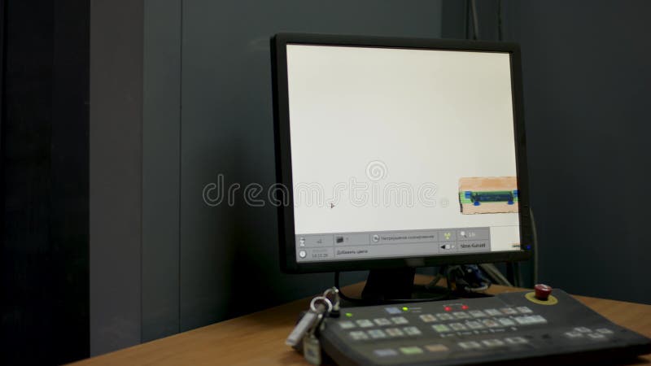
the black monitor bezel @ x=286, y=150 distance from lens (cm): 114.3
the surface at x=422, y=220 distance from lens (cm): 121.4
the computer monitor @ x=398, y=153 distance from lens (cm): 120.8
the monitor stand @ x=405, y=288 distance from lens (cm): 124.4
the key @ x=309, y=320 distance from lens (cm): 98.7
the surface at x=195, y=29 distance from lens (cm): 118.8
